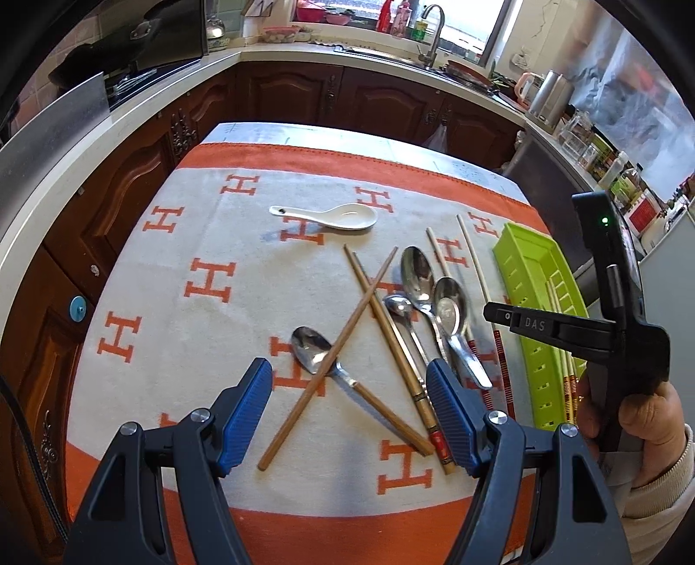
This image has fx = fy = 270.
* **point [432, 223] vs the crossed brown chopsticks at [292, 416] nearer:** the crossed brown chopsticks at [292, 416]
* **distance camera to the cloth-covered desk at [143, 391]:** 6 inches
* **point [121, 257] range from camera:** 9 inches
* **point [207, 234] depth estimate:** 10 inches
* **lens-to-small spoon at [311, 350] distance:** 8 inches
* **camera range to point [514, 139]:** 32 inches
* **range to point [415, 350]:** 9 inches
* **depth at point [533, 399]:** 9 inches
